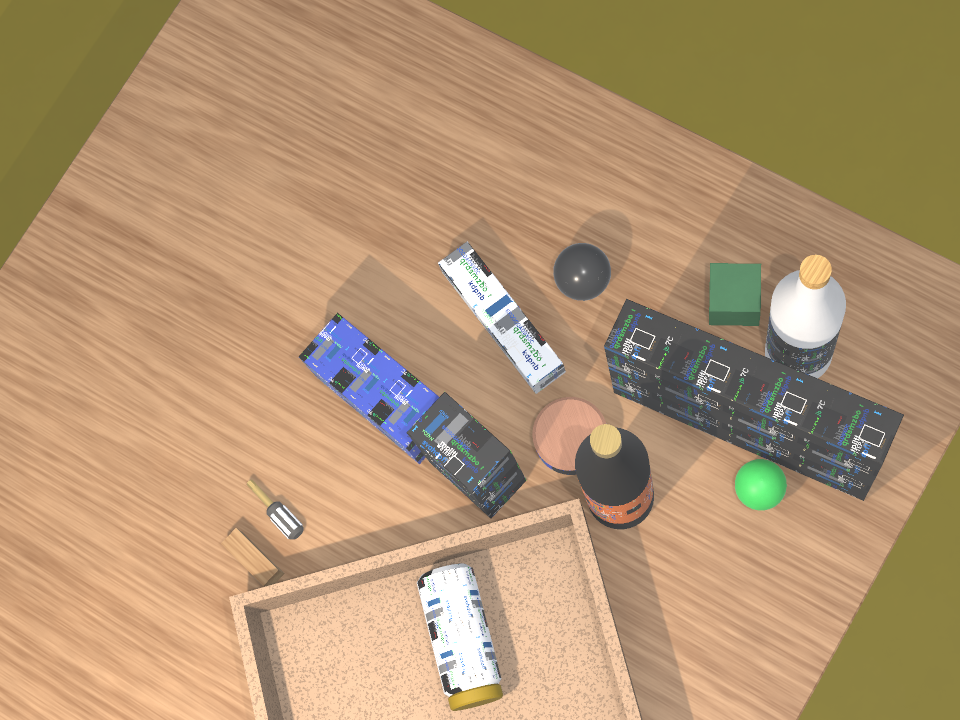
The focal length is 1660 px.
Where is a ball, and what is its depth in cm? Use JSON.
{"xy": [582, 271], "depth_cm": 188.6}
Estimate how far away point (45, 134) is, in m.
3.039
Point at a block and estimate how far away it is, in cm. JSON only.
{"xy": [735, 294], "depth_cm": 186.4}
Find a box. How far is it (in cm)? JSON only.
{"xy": [502, 317], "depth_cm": 191.1}
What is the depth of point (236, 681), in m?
1.881
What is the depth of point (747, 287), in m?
1.865
